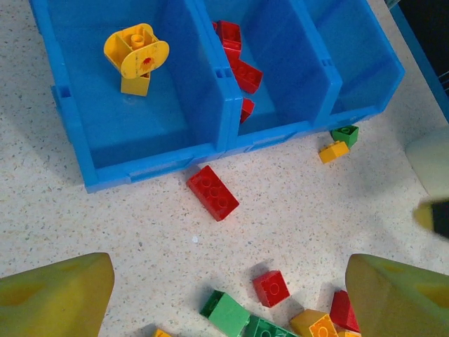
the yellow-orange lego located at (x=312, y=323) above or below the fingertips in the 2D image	Below
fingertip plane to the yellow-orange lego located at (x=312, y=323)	13cm
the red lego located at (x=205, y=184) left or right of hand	Left
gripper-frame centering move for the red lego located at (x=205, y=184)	Left 3cm, then down 10cm
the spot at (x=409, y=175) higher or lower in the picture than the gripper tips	Higher
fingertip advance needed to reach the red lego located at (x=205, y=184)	22cm
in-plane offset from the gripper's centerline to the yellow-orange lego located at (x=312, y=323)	Right 10cm, then down 23cm
